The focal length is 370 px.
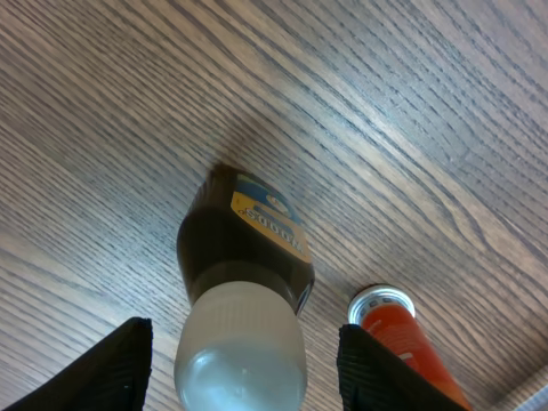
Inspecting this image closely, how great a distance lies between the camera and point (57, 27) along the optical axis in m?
0.153

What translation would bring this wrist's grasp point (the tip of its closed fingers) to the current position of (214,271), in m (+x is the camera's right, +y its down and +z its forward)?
(-0.008, -0.016, 0.007)

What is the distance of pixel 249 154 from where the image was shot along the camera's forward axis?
175 mm

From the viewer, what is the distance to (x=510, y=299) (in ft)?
0.675

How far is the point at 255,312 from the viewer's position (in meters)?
0.084

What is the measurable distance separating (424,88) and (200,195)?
109mm

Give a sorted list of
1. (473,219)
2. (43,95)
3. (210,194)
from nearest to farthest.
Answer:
1. (210,194)
2. (43,95)
3. (473,219)

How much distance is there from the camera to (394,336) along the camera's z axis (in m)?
0.173

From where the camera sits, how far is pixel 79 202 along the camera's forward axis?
179 millimetres

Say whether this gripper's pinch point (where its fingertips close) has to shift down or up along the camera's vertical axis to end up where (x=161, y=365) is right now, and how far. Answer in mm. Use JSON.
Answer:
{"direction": "down", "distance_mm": 61}

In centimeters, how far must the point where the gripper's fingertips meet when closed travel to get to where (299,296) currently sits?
2.7

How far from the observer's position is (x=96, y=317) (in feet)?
0.661

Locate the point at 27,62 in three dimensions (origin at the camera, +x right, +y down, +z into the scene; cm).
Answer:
(-11.0, -6.4, 15.7)

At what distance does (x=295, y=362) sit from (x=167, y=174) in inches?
4.81

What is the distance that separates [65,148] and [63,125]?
0.037 ft

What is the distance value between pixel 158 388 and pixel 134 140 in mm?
150

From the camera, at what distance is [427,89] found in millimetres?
169

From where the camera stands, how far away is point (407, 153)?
17.8 cm

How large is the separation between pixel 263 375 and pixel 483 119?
0.156 meters

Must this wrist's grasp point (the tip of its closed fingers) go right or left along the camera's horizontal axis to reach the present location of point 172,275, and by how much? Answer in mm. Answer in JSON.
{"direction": "left", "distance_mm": 45}

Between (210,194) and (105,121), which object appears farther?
(105,121)

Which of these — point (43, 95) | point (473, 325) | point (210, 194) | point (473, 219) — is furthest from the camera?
point (473, 325)

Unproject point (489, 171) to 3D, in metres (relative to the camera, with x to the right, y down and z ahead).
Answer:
(0.101, -0.016, 0.182)

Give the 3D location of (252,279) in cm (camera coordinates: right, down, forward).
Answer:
(-0.6, 1.9, 9.7)

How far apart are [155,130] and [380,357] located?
0.138m

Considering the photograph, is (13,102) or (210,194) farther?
(13,102)
